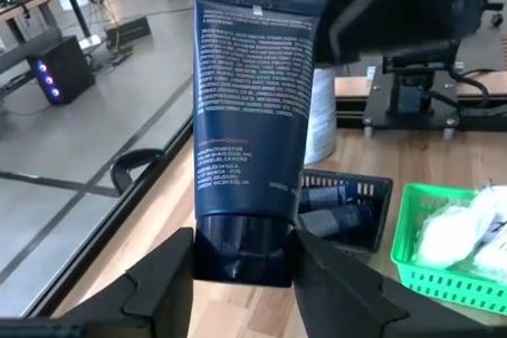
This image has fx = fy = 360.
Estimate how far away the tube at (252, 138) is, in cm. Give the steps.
Actual size ≈ 3.3 cm
Endpoints: (193, 133), (304, 143)
Size in pixels = √((304 - 193)² + (143 - 133)²) = 111 px
Distance from the camera = focal length × actual size / size in pixels = 360 × 3.3 / 111 = 10.7 cm
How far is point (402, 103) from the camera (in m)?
0.55
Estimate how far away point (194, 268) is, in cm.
10.0
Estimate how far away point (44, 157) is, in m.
2.88
